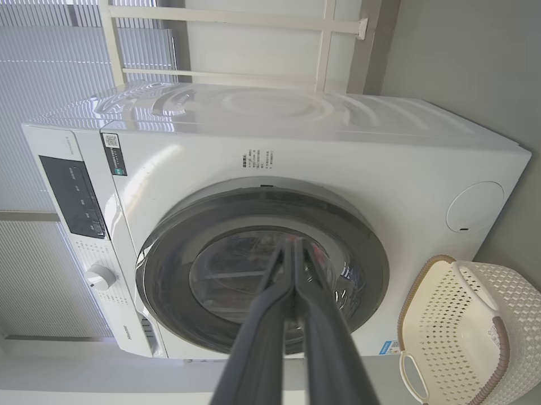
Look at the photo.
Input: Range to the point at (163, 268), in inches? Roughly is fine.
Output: The camera is 18 in from the point at (163, 268).
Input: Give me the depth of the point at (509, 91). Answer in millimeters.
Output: It's roughly 472 mm from the lens.
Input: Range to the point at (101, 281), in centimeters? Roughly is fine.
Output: I'd estimate 51 cm.
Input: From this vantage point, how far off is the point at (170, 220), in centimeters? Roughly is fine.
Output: Looks like 41 cm.
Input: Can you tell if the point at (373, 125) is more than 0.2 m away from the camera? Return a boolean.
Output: True
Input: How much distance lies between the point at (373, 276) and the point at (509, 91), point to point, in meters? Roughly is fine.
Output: Close to 0.42 m.
